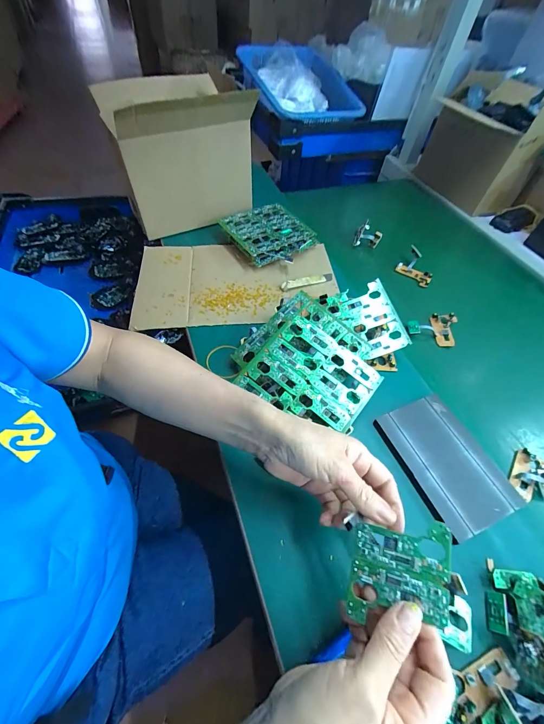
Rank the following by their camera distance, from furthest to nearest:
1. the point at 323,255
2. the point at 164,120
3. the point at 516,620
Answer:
the point at 323,255, the point at 164,120, the point at 516,620

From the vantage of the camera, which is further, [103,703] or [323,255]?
[323,255]

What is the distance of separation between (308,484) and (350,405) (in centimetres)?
11.5

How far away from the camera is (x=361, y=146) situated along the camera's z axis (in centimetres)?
86.9

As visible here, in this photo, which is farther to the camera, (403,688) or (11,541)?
(403,688)

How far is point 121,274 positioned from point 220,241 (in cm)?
33.3

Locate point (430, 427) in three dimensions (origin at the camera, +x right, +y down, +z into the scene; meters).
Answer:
(0.198, 0.081, 0.379)

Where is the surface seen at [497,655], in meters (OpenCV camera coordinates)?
(0.196, 0.256, 0.265)

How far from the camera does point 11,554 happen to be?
6.61 inches

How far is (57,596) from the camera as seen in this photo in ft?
0.60

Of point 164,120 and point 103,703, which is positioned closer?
point 103,703

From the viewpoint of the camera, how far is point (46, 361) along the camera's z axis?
0.25 meters

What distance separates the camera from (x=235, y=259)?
0.58m

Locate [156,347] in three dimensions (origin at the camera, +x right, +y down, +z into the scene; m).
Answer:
(-0.125, -0.015, 0.328)

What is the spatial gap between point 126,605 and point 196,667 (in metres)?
0.48

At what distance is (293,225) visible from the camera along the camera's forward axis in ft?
1.99

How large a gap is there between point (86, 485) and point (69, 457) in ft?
0.08

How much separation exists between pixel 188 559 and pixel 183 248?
520 mm

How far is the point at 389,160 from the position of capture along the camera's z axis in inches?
35.57

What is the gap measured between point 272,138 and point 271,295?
24.35 inches

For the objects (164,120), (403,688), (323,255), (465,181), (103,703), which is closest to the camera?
(403,688)

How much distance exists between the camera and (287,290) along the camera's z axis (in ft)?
1.74

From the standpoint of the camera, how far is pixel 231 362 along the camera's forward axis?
16.83 inches
